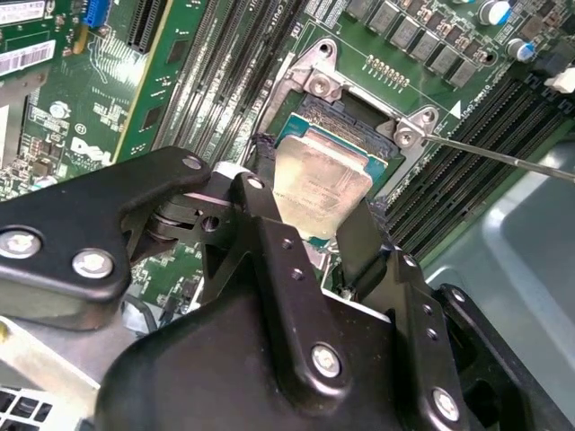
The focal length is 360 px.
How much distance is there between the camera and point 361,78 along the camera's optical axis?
0.504ft

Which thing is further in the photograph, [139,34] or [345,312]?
[139,34]

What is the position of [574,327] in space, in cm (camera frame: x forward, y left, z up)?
(13.3, -10.9, -4.3)

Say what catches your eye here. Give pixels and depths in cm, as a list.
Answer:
- cpu (319,184): 14.6 cm

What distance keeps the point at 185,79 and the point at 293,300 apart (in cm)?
11.9

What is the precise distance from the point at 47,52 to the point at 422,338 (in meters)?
0.145

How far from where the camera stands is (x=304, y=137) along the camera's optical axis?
0.455 feet

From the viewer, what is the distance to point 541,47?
145 millimetres

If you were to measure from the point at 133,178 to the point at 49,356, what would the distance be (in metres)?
0.044

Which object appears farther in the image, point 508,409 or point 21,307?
point 508,409

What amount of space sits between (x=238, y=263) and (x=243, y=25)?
101 millimetres

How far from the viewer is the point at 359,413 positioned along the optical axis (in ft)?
0.209

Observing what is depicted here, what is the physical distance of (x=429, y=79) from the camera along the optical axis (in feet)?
0.503

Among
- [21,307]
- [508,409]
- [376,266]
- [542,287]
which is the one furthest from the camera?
[542,287]

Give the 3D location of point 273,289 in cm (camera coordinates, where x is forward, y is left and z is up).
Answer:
(7.2, 0.3, -1.5)

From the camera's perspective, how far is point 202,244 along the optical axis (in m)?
0.109

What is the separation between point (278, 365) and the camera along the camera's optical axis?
62 mm

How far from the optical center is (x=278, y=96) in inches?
6.20
